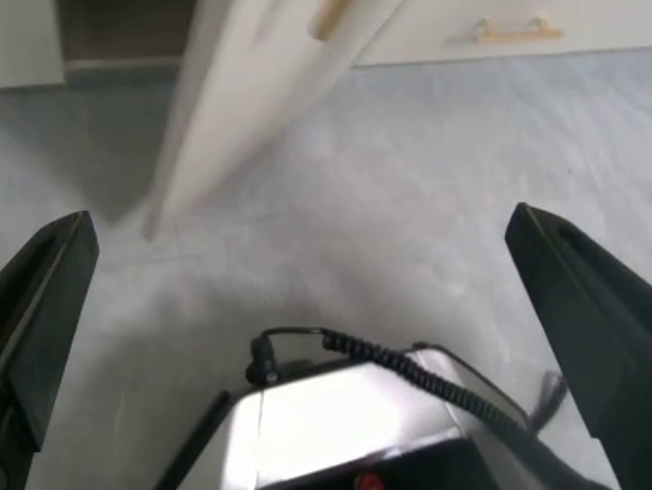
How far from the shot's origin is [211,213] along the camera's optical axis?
803mm

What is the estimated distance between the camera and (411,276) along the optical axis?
0.894m

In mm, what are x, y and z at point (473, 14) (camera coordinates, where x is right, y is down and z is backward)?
(191, -303, -746)

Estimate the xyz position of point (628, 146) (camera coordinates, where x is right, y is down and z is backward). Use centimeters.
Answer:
(57.6, -18.9, -111.2)

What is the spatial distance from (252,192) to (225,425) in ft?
1.312

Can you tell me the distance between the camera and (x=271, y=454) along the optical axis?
53.0 centimetres

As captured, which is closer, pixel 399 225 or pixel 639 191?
pixel 399 225

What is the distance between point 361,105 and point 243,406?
0.574 m

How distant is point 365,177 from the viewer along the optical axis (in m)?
0.905

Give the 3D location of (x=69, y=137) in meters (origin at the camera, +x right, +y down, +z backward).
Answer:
(-0.363, -0.152, -0.741)

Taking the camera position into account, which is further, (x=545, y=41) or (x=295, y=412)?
(x=545, y=41)

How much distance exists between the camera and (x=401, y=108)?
37.52 inches

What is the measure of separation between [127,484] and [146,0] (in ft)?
2.106

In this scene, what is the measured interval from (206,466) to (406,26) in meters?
0.588

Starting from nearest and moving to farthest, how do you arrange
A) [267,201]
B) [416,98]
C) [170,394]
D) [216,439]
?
[216,439] → [170,394] → [267,201] → [416,98]

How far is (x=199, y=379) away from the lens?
74.4 centimetres

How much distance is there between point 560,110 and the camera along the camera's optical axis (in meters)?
1.076

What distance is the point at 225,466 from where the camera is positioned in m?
0.511

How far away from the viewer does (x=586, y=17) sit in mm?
851

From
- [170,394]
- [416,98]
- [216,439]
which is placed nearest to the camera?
[216,439]

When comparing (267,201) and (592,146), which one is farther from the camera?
(592,146)

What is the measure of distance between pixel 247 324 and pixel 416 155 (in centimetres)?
40.8

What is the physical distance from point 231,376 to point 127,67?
17.24 inches
